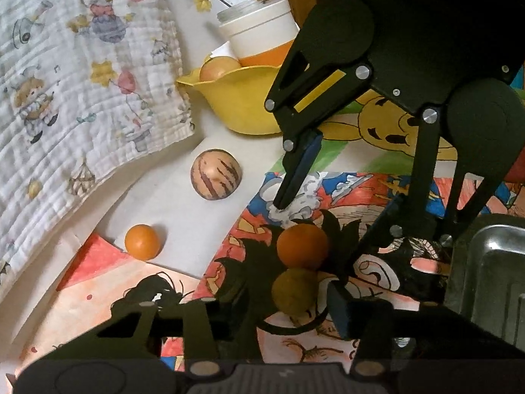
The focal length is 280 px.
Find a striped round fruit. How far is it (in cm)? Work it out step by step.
Location: (216, 175)
Edges: (197, 155), (231, 193)
Apparent span = sqrt((231 - 197)^2 + (193 - 155)^2) = 51 px
Actual span ≈ 4.9 cm
Depth = focal length * actual span / apparent span = 280 * 4.9 / 51 = 26.9 cm
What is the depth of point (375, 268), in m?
0.177
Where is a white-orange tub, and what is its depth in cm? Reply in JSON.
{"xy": [261, 37], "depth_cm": 25.2}
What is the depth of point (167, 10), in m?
0.246
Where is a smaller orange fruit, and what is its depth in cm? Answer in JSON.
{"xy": [142, 241], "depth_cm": 22.4}
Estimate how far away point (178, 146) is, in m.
0.336
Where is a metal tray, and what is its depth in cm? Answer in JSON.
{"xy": [519, 297], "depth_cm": 12.5}
